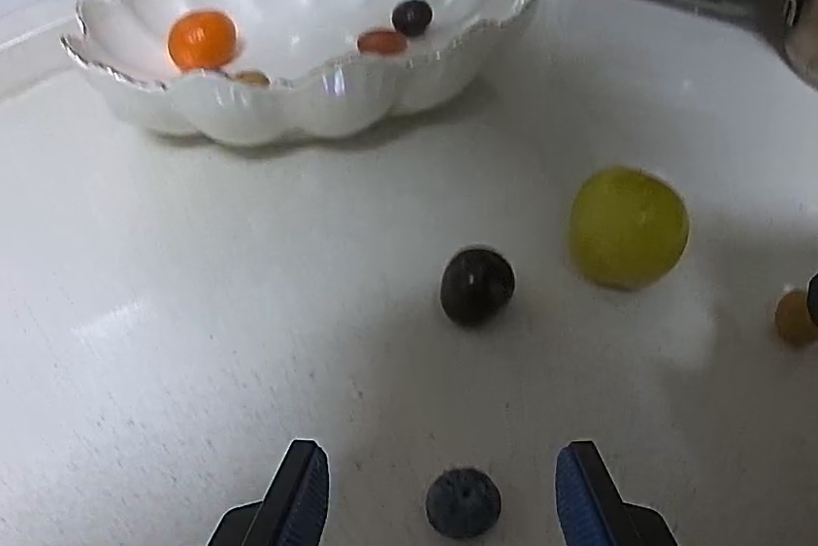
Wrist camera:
is the blueberry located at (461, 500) too wide for a gripper opening of 0.054 m?
(A) Yes
(B) No
(B)
Does sliding the blueberry across to the small orange located at (203, 40) bring it closer to the camera or take it farther from the camera?
(A) closer
(B) farther
(B)
Select down or up: on screen, which way is the small orange located at (203, 40) from the blueberry?
(A) up
(B) down
(A)
Should the small orange located at (203, 40) go left or right if it is to be horizontally centred in this photo?
(A) right
(B) left
(A)
